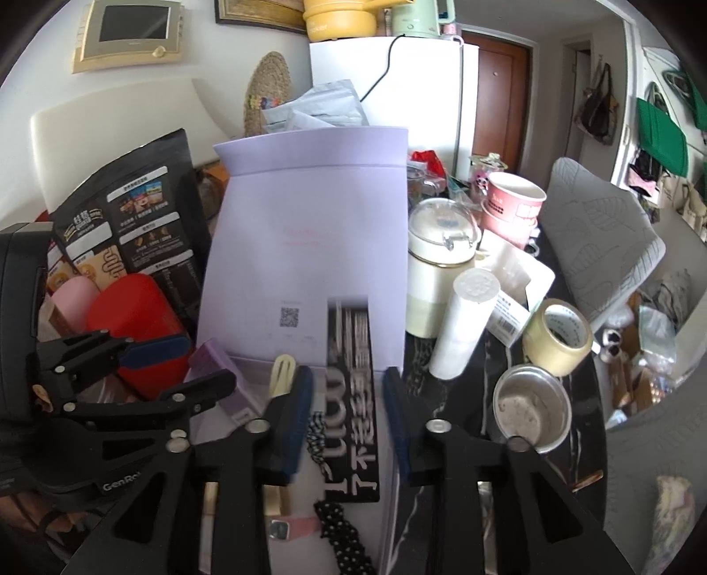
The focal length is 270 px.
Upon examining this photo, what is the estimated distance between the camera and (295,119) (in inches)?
14.37

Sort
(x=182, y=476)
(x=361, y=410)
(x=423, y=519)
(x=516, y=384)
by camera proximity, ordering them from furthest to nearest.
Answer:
(x=516, y=384) → (x=423, y=519) → (x=361, y=410) → (x=182, y=476)

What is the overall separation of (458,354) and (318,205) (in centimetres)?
21.8

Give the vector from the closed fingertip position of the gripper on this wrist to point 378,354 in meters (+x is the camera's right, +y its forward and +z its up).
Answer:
(0.027, 0.119, -0.012)

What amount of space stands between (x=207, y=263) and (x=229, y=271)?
0.047m

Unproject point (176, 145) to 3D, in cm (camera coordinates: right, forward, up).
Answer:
(-18.0, 20.9, 16.4)

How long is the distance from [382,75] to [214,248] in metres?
0.694

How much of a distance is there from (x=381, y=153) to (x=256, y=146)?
0.467 feet

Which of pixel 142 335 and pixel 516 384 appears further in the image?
pixel 516 384

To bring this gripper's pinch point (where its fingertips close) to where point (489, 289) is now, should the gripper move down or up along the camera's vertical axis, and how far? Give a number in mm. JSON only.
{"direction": "up", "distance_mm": 48}

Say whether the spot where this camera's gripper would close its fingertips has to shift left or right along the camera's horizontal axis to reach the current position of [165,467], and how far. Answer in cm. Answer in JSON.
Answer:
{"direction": "left", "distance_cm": 4.7}

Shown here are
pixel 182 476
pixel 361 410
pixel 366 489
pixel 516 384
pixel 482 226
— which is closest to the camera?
pixel 182 476

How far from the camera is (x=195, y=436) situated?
24.6 centimetres

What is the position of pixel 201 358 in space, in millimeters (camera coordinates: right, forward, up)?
(-144, 237, -55)

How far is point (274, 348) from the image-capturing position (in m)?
0.260

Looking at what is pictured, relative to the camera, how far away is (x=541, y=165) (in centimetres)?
222.4

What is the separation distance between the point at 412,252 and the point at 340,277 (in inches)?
3.03

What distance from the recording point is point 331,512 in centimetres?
17.9

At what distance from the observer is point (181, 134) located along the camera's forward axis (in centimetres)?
20.4

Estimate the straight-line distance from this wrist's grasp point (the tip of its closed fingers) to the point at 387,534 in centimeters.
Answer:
15.2

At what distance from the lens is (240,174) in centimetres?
30.3

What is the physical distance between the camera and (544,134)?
2001mm

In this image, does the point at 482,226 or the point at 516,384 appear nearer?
the point at 516,384

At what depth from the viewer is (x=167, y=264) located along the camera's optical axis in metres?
0.267

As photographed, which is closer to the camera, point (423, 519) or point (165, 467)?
point (165, 467)

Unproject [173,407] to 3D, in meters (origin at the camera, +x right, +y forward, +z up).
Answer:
(-0.082, 0.103, -0.050)

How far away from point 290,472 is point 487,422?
0.268 meters
